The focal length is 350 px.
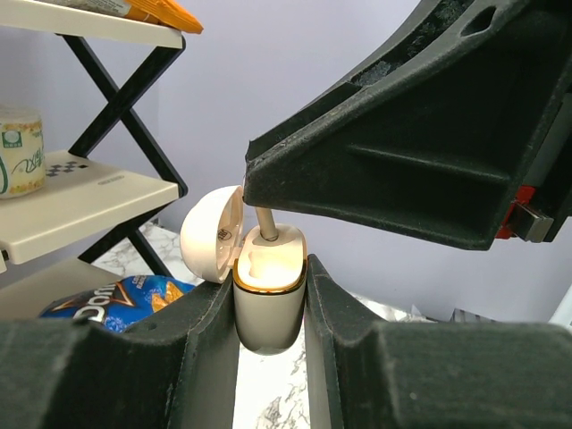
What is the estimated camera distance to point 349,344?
42 millimetres

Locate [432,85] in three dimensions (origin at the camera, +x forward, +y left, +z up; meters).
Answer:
(0.098, -0.041, 0.038)

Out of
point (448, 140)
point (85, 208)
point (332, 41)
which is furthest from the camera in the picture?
point (332, 41)

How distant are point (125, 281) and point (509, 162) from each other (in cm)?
52.4

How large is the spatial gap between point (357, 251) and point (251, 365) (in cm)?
33.5

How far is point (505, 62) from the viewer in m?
0.094

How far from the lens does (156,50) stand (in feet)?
1.448

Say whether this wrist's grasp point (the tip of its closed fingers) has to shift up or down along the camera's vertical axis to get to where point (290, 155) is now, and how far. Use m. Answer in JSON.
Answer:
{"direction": "up", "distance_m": 0.039}

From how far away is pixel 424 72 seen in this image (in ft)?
0.306

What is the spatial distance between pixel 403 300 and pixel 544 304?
25.3 cm

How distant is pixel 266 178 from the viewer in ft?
0.370

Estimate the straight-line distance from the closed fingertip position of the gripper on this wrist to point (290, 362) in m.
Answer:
0.437

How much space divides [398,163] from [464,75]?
30 millimetres

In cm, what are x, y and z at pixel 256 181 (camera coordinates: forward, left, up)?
(11.4, 1.0, 1.2)

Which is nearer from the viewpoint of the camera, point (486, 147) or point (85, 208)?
point (486, 147)

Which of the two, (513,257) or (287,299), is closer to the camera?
(287,299)

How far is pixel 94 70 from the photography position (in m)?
0.513

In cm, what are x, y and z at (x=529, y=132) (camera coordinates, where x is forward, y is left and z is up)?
(9.5, -6.6, 2.4)

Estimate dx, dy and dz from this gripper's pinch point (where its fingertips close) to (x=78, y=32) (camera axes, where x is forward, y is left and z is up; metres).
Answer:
(0.163, 0.183, 0.187)

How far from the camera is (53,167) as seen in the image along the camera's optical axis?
1.699 ft

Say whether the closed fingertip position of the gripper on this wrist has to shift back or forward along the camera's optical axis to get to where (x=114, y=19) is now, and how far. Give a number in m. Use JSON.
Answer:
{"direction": "forward", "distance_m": 0.193}

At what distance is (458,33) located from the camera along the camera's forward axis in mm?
93

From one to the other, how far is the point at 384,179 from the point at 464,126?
0.028 m

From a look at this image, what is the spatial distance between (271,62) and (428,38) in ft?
2.005

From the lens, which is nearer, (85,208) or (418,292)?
(85,208)

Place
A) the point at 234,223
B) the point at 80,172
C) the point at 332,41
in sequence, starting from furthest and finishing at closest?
the point at 332,41, the point at 80,172, the point at 234,223

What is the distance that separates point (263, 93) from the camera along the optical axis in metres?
0.701
